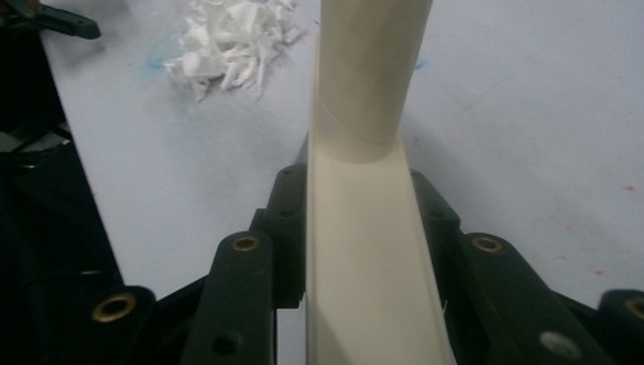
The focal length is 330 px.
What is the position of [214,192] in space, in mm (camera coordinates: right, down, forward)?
(-67, 6, 206)

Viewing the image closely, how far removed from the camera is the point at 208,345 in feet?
0.159

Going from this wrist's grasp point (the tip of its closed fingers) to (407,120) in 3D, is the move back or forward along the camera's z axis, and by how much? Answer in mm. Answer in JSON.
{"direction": "forward", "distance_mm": 88}

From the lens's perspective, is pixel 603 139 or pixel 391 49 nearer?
pixel 391 49

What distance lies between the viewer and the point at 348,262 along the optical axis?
73 millimetres

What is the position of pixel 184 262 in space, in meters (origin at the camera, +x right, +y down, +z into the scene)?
(-0.078, 0.046, 0.189)

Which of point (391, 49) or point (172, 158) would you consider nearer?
point (391, 49)

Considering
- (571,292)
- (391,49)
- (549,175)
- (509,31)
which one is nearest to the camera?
(391,49)

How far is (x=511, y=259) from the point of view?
0.218 feet

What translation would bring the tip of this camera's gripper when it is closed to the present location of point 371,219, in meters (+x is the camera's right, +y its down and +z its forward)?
(0.003, 0.003, -0.032)

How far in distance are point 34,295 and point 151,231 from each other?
0.325 feet

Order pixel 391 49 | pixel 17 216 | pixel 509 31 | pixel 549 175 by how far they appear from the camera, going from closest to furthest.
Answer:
pixel 391 49 → pixel 549 175 → pixel 509 31 → pixel 17 216

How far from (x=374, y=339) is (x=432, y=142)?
0.486 ft

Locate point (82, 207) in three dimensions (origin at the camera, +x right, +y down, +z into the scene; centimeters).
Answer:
(-22.2, 2.4, 30.5)

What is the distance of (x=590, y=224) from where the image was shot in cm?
15.2

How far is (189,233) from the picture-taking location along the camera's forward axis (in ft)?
0.645

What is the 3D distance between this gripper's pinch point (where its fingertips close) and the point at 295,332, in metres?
0.082

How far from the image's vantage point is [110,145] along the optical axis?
24.8cm

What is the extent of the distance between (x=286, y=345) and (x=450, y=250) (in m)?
0.111

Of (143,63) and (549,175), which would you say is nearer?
(549,175)

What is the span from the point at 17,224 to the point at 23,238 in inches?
0.81

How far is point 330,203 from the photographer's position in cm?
8.4

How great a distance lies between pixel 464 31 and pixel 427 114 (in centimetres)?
7.5

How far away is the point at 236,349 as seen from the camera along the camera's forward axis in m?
0.049

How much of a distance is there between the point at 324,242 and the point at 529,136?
0.516 ft

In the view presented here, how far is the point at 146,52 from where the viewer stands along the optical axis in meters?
0.294

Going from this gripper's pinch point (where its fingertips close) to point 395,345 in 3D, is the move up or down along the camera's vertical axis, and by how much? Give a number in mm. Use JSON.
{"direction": "down", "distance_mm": 24}
